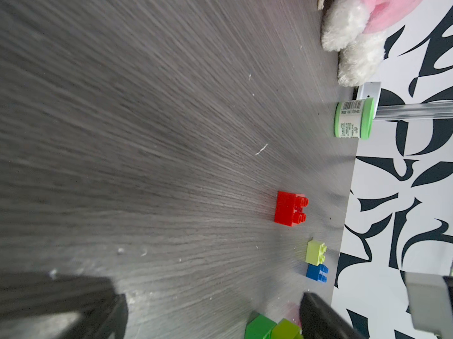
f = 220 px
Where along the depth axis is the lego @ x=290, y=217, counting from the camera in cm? 21.9
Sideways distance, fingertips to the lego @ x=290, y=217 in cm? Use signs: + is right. 8.2
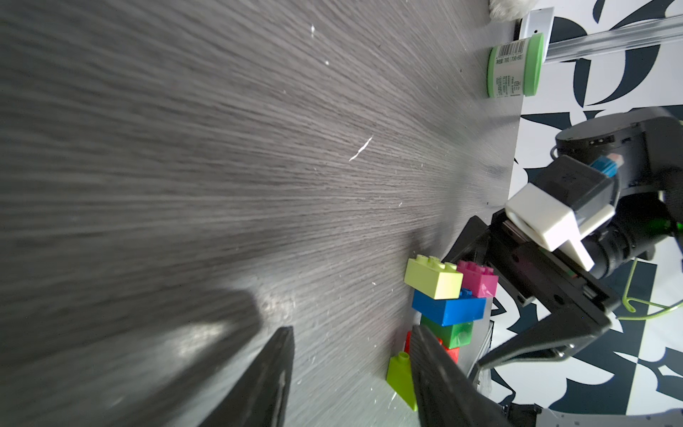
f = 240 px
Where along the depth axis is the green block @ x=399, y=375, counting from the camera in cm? 19.5
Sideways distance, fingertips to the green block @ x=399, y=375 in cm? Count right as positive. 4.3
